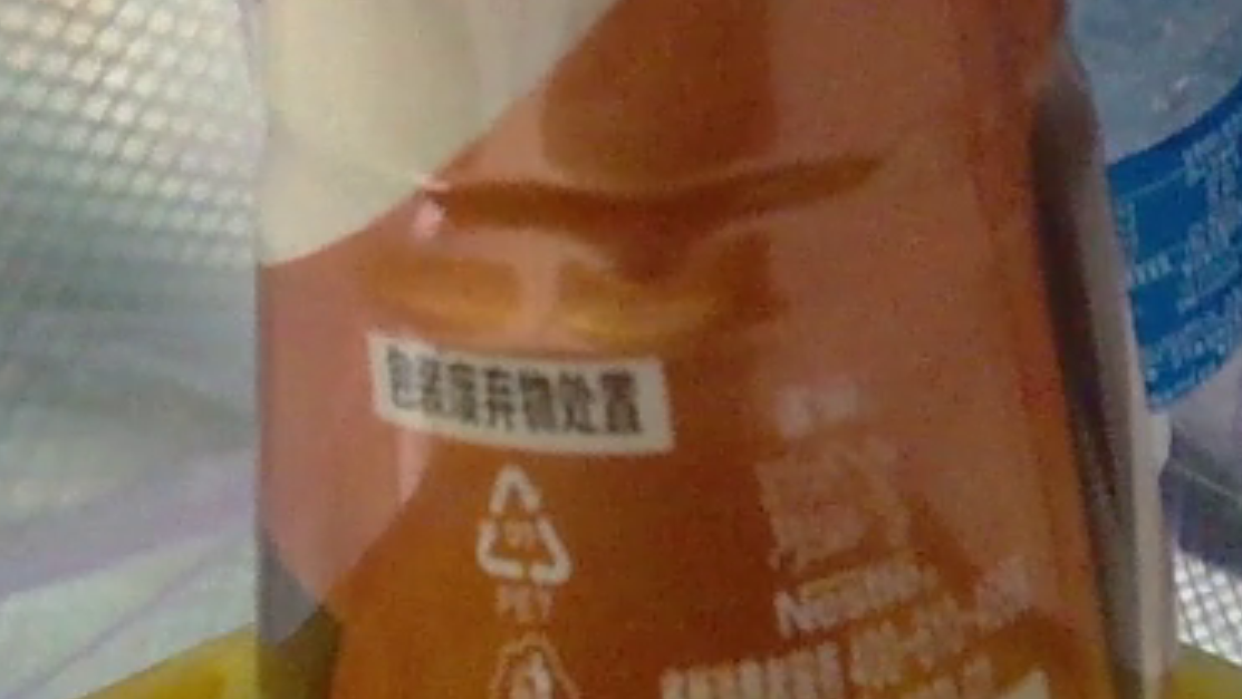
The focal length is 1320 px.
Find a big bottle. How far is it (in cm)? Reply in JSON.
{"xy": [708, 520], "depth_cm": 5.6}
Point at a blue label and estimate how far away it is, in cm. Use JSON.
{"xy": [1193, 195], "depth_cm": 15.4}
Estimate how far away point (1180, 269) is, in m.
0.158
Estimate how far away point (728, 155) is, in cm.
5.7
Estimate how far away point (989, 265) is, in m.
0.061
